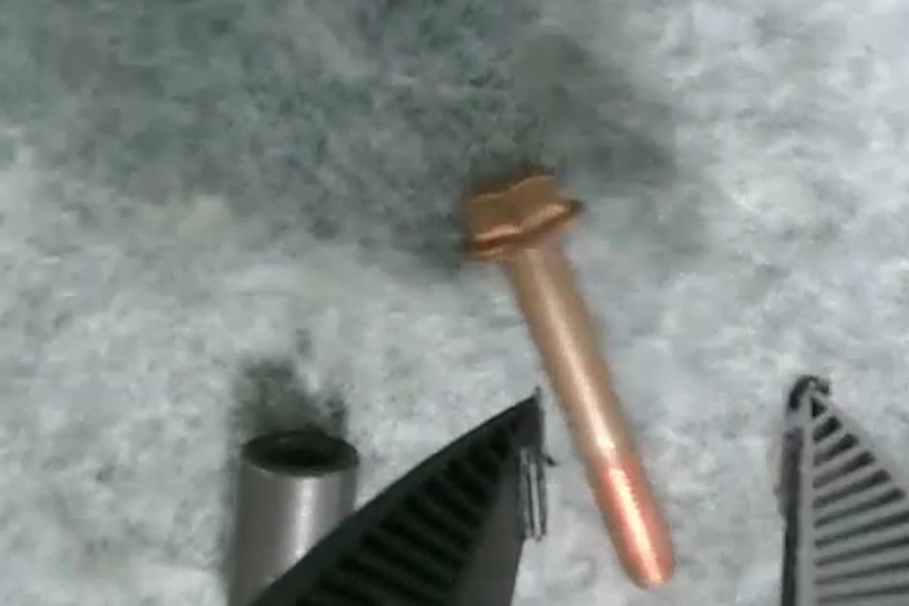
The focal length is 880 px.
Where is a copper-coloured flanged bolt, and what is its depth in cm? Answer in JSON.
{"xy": [569, 365], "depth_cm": 14.1}
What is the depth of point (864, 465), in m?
0.107
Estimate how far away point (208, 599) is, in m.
0.143
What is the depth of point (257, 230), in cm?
13.7
